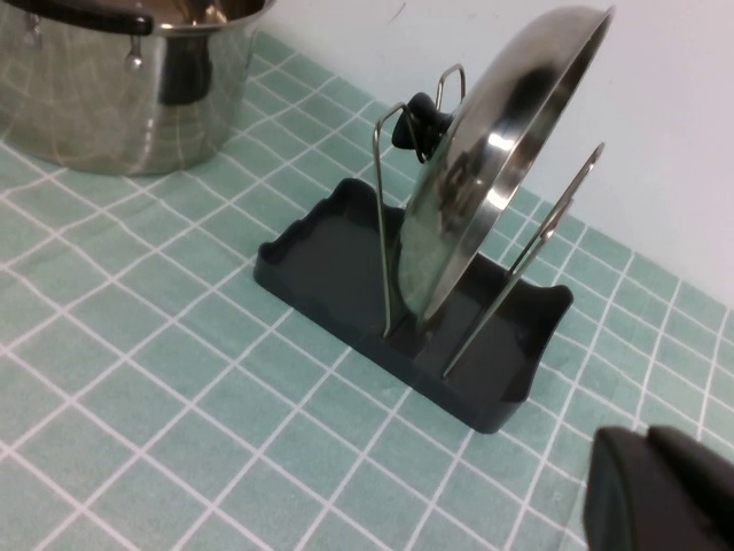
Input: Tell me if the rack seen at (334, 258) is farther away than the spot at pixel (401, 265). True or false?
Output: true
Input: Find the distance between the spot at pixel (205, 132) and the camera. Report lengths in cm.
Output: 52.4 centimeters
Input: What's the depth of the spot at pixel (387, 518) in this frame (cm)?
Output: 38.2 centimeters
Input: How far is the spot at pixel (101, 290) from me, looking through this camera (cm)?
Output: 43.1 centimeters
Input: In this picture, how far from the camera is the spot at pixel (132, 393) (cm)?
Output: 39.0 centimeters
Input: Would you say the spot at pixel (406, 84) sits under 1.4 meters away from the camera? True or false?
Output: true
